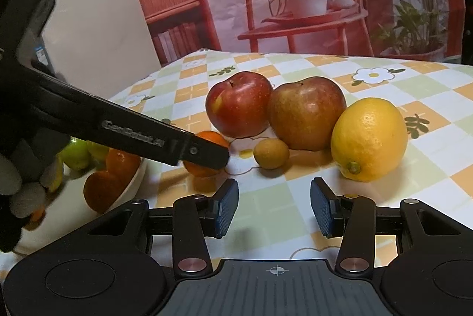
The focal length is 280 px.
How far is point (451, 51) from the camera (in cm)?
100.6
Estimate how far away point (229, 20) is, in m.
0.825
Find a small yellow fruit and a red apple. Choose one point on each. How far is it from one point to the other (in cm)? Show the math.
Small yellow fruit: at (271, 153), depth ≈ 21.2 cm
Red apple: at (236, 105), depth ≈ 23.8 cm
Gap in the image plane ≈ 4.9 cm
Depth gap = 23.8 − 21.2 = 2.6 cm
Distance = √(gap in the image plane² + depth gap²) = √(4.9² + 2.6²) = 5.5 cm
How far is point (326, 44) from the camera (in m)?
0.917
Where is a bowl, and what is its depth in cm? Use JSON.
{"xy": [68, 212], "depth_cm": 20.6}
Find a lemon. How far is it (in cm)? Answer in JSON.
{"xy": [369, 135], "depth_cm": 16.4}
